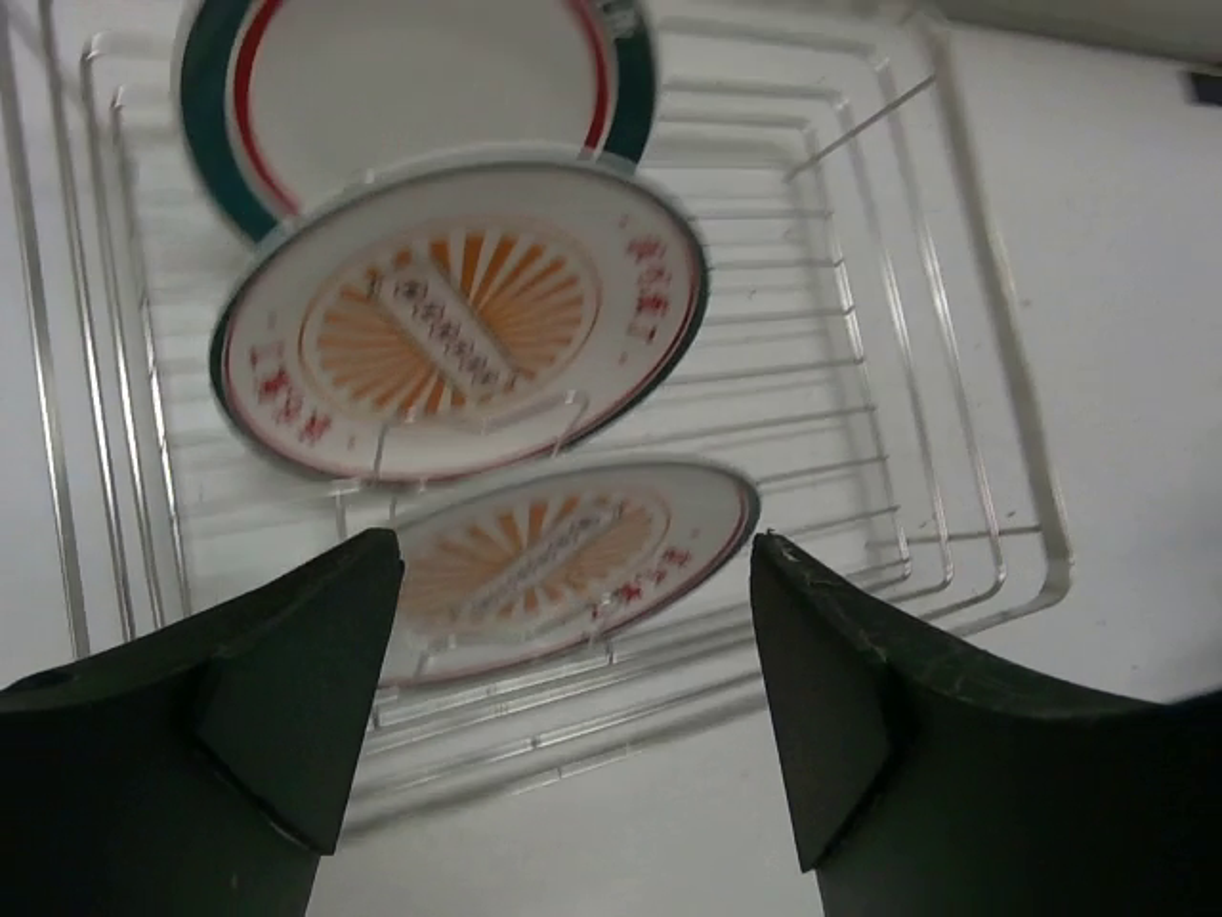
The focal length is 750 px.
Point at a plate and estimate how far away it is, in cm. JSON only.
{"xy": [298, 94], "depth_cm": 25.7}
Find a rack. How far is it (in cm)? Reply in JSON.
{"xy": [902, 463], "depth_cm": 47.0}
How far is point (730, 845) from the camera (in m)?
0.39
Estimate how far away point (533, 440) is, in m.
0.35
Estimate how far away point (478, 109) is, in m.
0.29
